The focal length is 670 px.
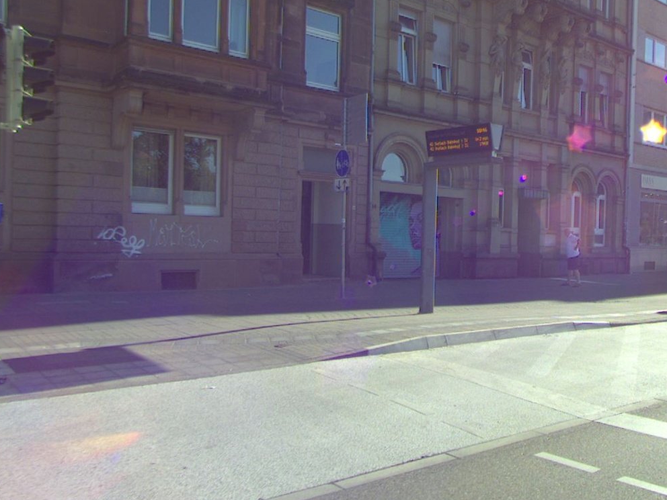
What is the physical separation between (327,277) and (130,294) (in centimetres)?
561

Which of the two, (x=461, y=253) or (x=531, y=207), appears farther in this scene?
(x=531, y=207)

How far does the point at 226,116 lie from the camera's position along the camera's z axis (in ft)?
53.1

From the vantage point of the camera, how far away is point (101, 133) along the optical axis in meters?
14.6

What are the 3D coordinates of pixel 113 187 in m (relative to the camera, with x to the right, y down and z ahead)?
(-4.60, -1.29, 14.81)

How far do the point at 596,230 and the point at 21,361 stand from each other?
22.5 m

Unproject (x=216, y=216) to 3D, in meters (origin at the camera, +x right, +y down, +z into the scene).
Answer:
(-2.71, -0.78, 16.10)

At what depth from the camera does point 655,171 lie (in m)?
27.8

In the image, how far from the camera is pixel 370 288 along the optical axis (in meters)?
16.6

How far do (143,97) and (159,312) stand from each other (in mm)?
5606

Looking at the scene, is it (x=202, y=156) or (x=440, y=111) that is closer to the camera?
(x=202, y=156)

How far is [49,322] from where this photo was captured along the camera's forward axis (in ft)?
33.3

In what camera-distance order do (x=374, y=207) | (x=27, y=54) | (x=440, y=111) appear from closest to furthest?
(x=27, y=54) → (x=374, y=207) → (x=440, y=111)

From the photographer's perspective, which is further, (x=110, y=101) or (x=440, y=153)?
(x=110, y=101)

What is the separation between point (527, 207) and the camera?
76.7 feet

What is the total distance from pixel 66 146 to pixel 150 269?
2.97 metres

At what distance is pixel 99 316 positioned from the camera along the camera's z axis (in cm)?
1090

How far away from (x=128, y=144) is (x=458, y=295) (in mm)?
8084

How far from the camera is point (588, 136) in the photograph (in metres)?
25.0

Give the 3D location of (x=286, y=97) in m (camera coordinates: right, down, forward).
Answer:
(-1.18, -3.77, 17.37)

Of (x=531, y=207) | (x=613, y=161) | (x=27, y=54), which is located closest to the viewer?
(x=27, y=54)

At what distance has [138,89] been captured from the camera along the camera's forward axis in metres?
13.9

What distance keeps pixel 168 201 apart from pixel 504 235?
1130 centimetres
